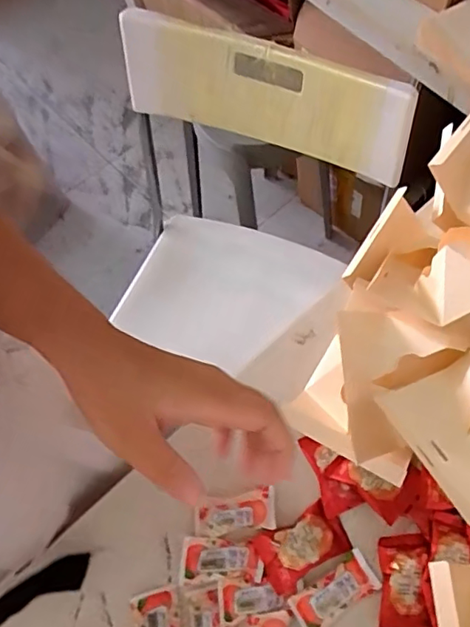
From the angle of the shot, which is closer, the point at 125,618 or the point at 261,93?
the point at 125,618

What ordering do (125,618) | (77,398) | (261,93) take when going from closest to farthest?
(77,398) → (125,618) → (261,93)

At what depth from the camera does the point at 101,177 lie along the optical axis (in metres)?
1.61

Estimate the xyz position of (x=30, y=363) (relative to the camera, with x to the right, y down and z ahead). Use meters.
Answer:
(-0.148, 0.039, 0.470)

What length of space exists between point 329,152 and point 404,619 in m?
0.59

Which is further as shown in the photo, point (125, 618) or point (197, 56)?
point (197, 56)

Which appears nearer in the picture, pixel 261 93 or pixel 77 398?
pixel 77 398

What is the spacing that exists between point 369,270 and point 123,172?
1.18 metres

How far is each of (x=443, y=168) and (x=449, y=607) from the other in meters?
0.40

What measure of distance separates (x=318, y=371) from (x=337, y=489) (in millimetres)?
120

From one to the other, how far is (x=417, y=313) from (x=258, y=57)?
17.50 inches

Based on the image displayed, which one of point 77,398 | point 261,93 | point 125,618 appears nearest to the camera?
point 77,398

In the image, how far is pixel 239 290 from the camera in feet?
3.29

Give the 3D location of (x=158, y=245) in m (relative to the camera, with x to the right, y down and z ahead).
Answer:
(-0.118, -0.120, 1.022)

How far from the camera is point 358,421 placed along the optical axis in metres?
0.44

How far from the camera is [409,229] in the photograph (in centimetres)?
57.2

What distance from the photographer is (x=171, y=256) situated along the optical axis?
102.3cm

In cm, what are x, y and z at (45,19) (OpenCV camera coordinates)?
(-56.6, -94.1, 194.6)

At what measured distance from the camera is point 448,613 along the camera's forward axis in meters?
0.37

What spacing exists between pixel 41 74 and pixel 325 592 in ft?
5.48

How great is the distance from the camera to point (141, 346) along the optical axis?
34.2cm

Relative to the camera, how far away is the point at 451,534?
1.518 ft

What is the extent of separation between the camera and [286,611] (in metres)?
0.47
